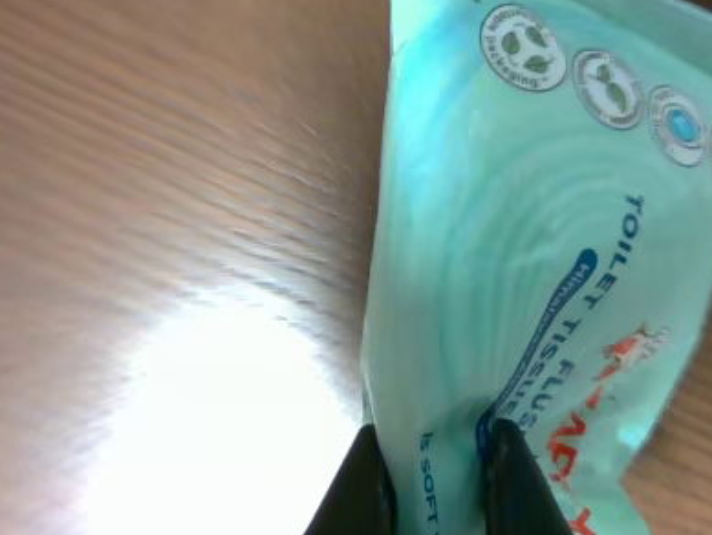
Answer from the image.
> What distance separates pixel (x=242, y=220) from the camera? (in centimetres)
13.0 centimetres
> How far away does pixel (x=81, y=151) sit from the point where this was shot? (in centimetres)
13.0 centimetres
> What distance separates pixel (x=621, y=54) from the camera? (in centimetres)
10.3 centimetres
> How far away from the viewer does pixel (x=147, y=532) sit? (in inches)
5.5 inches
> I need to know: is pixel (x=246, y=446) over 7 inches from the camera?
no
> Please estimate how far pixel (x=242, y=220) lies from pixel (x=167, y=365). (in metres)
0.036 metres
